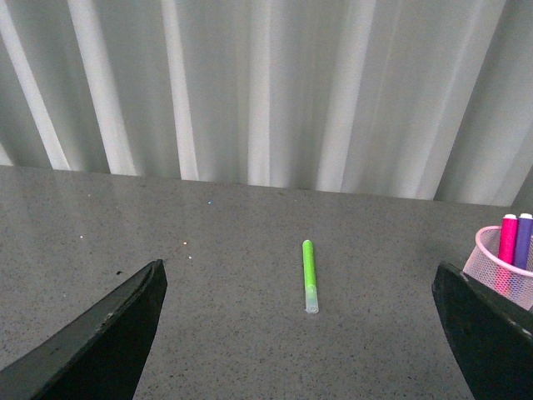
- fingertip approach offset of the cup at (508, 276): 206mm.
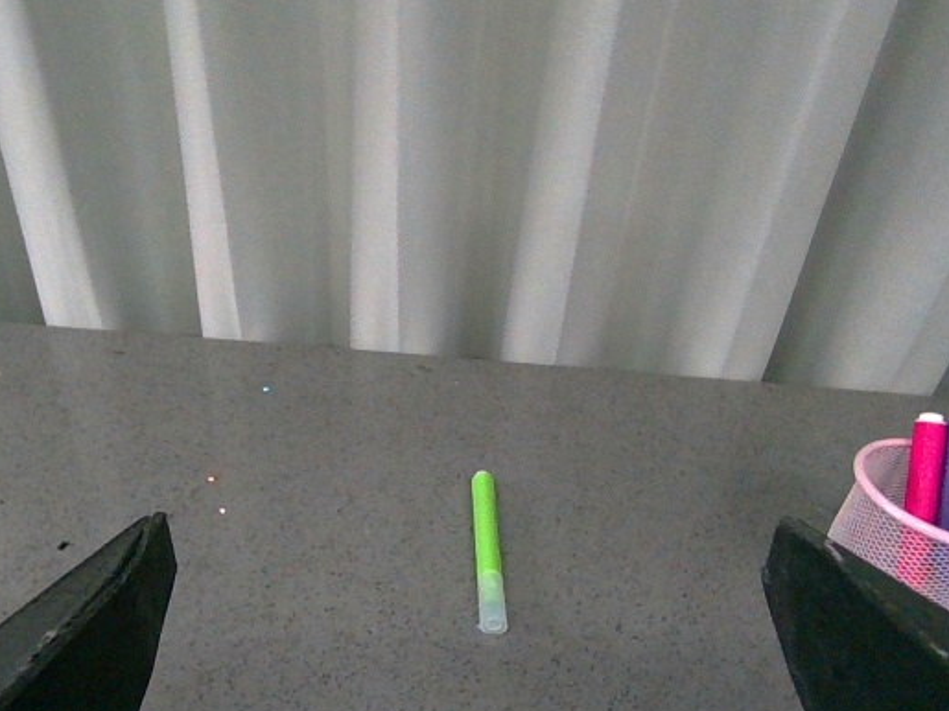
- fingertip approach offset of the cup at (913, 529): 213mm.
